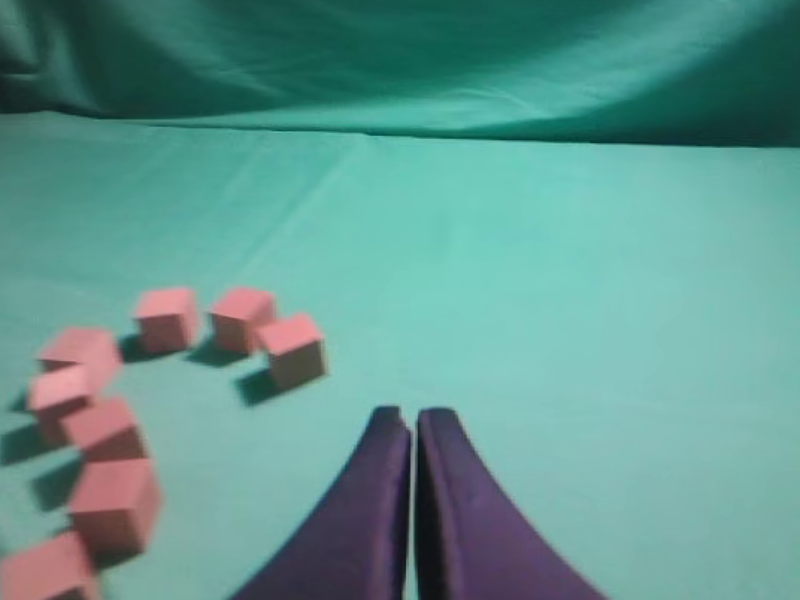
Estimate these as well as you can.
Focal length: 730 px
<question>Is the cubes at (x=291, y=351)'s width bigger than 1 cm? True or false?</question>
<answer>True.</answer>
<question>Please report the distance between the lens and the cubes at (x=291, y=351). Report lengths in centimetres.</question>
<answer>41.5 cm.</answer>
